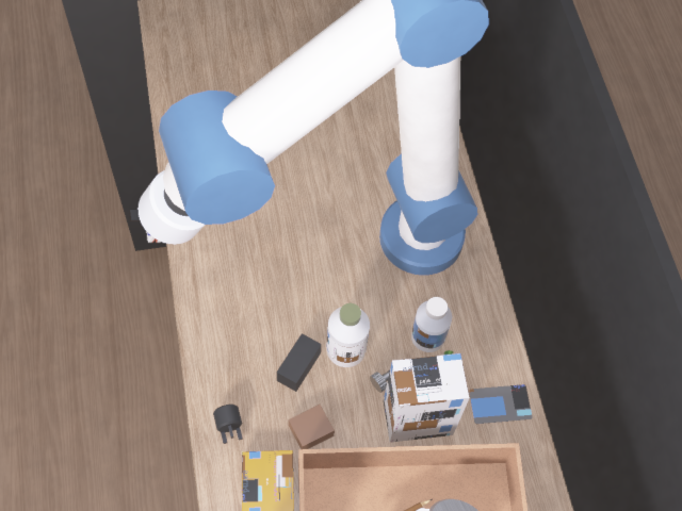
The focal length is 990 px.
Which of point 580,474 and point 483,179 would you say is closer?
point 580,474

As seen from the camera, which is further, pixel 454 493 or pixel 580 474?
pixel 580 474

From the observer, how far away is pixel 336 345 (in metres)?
1.422

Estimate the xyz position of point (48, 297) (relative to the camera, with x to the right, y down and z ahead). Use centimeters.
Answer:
(-74.0, 10.6, 251.7)

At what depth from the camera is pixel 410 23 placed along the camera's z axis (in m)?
1.021

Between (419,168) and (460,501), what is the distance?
0.446m

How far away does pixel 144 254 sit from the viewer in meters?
2.586

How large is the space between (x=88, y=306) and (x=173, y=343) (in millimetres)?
240

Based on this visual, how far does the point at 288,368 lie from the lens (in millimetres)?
1437

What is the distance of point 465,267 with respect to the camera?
1.568m

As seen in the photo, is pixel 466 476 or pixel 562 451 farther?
pixel 562 451

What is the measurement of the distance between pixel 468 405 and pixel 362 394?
6.12 inches

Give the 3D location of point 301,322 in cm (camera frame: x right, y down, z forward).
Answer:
(-6.1, 10.1, 151.2)

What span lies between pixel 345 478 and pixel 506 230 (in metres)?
0.854

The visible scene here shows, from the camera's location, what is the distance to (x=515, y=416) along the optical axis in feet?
4.767

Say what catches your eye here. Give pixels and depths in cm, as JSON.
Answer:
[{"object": "card", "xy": [500, 404], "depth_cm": 146.1}, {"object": "bottle", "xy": [432, 325], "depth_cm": 142.7}, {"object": "block", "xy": [298, 362], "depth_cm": 144.3}, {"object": "box", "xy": [425, 397], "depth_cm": 129.6}]

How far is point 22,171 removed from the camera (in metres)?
2.692

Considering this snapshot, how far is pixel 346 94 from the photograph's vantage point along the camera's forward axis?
1072 millimetres
